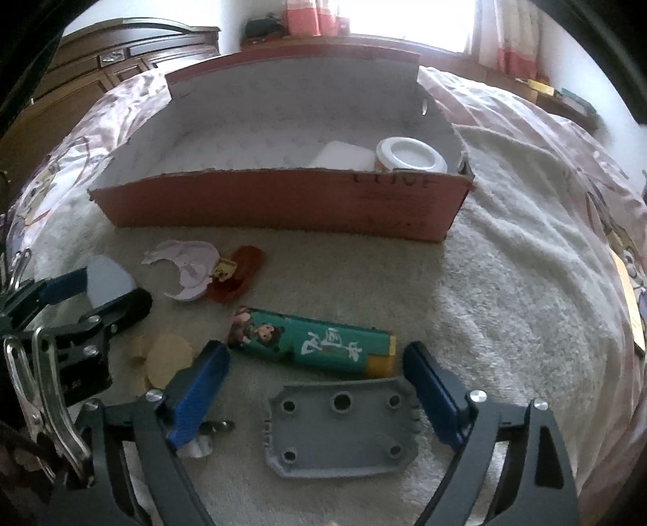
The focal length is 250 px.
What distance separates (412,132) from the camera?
8.12 inches

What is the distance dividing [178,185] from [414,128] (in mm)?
219

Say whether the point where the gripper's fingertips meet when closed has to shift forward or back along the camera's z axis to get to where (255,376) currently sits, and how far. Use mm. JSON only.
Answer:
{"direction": "back", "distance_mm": 20}

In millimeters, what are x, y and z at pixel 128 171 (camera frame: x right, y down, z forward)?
(-179, -102, 176)

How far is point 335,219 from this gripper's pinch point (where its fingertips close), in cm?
7.0

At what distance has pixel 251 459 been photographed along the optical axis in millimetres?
89

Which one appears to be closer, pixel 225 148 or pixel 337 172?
pixel 337 172

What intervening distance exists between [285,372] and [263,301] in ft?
0.13

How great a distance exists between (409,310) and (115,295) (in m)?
0.17

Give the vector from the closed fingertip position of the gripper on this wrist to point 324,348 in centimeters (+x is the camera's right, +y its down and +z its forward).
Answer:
(0.4, -0.5, -2.4)

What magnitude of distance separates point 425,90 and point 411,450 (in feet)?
0.86

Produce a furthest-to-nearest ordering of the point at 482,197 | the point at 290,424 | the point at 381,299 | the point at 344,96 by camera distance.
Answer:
the point at 344,96, the point at 482,197, the point at 381,299, the point at 290,424

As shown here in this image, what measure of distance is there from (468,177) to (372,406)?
0.386 ft

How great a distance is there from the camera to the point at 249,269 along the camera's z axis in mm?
131

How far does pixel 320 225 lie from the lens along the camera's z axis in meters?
0.14

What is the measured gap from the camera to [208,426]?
91mm

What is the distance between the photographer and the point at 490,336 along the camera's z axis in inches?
4.31

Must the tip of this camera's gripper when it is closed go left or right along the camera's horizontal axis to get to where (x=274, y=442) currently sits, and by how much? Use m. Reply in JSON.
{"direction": "left", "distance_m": 0.018}

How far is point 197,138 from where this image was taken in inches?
9.18

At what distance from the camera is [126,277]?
0.13m

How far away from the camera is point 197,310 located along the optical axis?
0.13 metres

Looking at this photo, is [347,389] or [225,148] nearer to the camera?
[347,389]

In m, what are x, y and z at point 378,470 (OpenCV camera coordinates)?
(0.028, 0.084, 0.081)

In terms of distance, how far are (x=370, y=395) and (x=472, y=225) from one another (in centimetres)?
13.7

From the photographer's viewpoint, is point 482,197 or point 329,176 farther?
point 482,197

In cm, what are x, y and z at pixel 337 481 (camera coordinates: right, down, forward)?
(1.1, 9.1, 8.2)

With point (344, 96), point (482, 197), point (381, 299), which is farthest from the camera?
point (344, 96)
